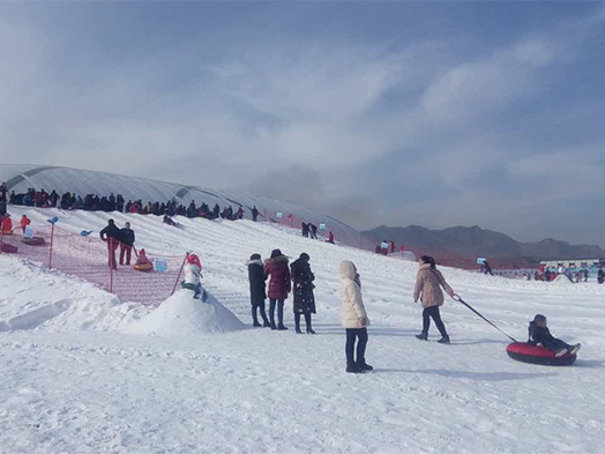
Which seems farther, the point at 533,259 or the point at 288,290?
the point at 533,259

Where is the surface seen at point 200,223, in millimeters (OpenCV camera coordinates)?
(-5878, -194, 31292)

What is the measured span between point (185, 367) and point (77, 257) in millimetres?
10703

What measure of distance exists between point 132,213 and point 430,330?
76.4ft

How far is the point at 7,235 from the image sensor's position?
17.2 meters

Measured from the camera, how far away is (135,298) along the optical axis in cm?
1121

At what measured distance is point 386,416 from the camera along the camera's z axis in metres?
4.76

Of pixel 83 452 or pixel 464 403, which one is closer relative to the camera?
pixel 83 452

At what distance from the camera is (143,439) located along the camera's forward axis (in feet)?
12.6

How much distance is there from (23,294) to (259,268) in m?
5.06

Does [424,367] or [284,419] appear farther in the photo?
[424,367]

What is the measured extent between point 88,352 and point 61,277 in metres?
5.86

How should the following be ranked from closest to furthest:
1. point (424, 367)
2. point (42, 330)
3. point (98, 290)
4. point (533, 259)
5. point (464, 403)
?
point (464, 403) → point (424, 367) → point (42, 330) → point (98, 290) → point (533, 259)

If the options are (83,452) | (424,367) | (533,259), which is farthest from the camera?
(533,259)

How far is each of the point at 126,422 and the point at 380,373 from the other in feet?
10.4

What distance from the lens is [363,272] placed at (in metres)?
20.8

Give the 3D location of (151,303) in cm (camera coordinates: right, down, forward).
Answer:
(-311, 157, 1115)

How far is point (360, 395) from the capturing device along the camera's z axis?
5.38 meters

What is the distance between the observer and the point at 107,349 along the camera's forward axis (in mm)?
7183

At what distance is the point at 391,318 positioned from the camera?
12343mm

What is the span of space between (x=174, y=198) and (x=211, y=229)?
2188 cm

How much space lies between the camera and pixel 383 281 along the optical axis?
739 inches

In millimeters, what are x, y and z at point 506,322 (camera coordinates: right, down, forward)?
(4518, 2137, 12634)
